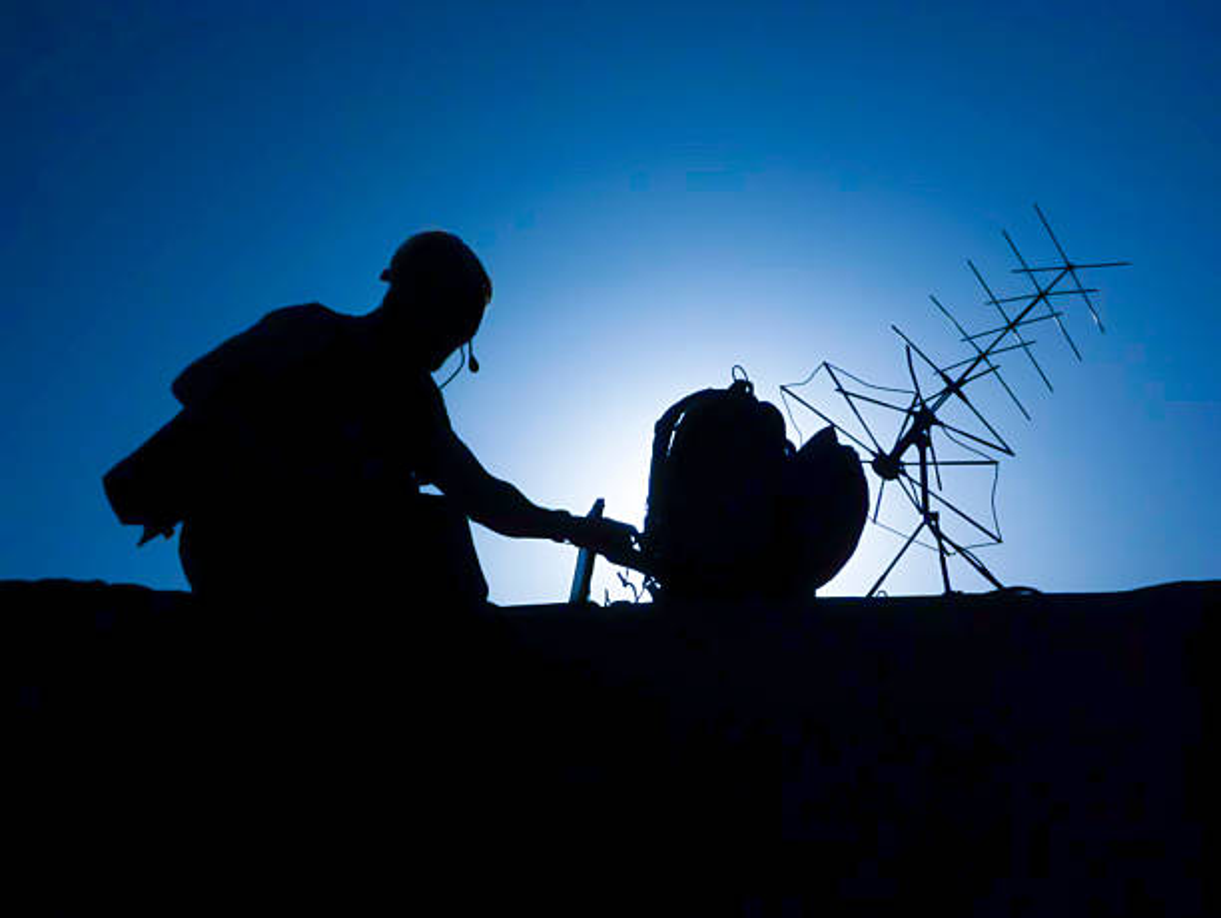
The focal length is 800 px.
Depth estimate for the crouching man silhouette @ (x=336, y=456), please. Spell it out. Answer: One hundred thirty-one centimetres.
Let's figure out how wide the backpack @ (x=747, y=501) is. Spell it out. Answer: Forty-one centimetres.
Find the distance between the backpack @ (x=747, y=501) and the camera. Spell it out. Answer: One hundred sixty-one centimetres.
Distance of the crouching man silhouette @ (x=336, y=456) relative to the backpack @ (x=747, y=501)? Spell it out. Answer: Seventy-nine centimetres.
